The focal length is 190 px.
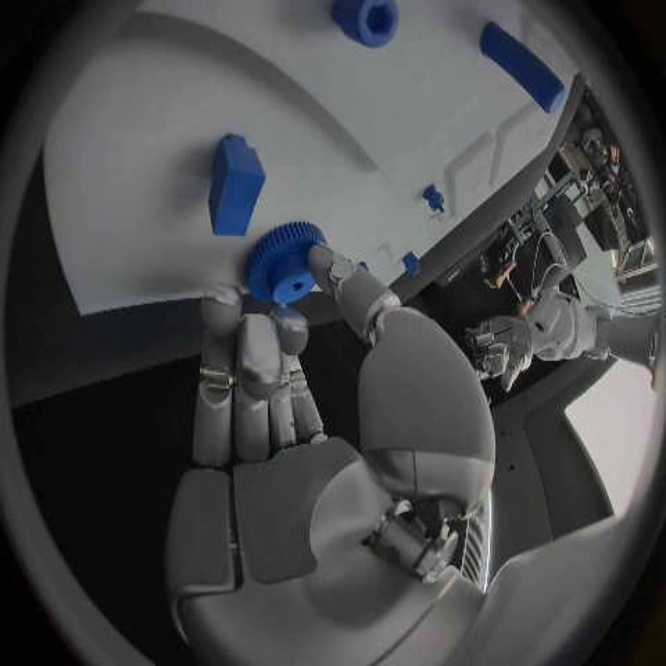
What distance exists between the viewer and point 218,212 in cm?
4.9

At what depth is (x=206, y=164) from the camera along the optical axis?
53mm

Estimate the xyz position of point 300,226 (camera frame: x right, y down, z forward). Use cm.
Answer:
(-1.7, -5.2, 10.8)

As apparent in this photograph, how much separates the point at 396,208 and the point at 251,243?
11.9 centimetres

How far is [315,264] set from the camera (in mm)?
104

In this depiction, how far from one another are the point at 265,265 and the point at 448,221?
0.828ft

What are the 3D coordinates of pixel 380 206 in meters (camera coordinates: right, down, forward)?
(0.042, -0.079, 0.131)

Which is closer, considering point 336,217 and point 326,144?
point 326,144

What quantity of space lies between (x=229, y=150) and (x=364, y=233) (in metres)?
0.13

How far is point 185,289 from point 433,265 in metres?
0.49

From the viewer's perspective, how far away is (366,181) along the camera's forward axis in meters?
0.10

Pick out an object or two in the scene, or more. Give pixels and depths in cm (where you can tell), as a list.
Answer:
- gear [282, 261]: 11.1 cm
- blue block [236, 179]: 4.3 cm
- blue nut [365, 18]
- board [125, 179]

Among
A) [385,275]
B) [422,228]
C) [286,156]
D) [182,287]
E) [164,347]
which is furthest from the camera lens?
[385,275]

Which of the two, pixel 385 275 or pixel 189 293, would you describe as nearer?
pixel 189 293

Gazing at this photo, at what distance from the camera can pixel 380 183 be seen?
109 millimetres

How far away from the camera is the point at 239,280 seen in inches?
4.90

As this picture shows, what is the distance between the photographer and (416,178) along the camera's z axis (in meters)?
0.12

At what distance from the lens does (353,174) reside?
94 mm
